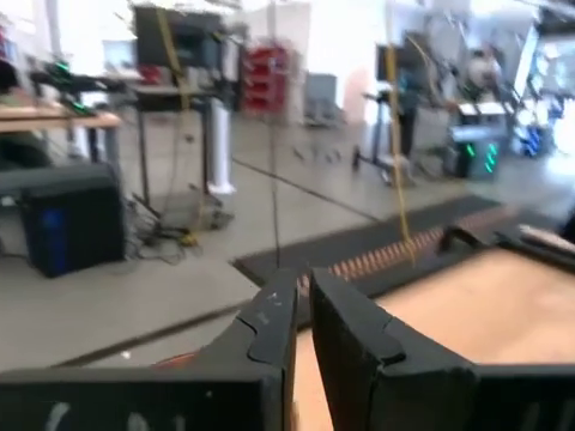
- Which is farther from the spot the photo was taken from, pixel (508, 35) or pixel (371, 238)? Answer in JSON.
- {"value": "pixel (508, 35)"}
- What is the true 3D distance from pixel (371, 238) to pixel (300, 390), in feet? Answer in JSON.
- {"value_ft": 8.0}
- What is the depth value of pixel (344, 204), in feet? Answer in JSON.
- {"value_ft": 11.2}
- Give me the range from the camera to pixel (192, 244). In feet, please. Answer in JSON.
- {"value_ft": 8.4}
- Give the depth of pixel (109, 343) relative to the camera. In feet, please. Answer in JSON.
- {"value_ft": 5.4}
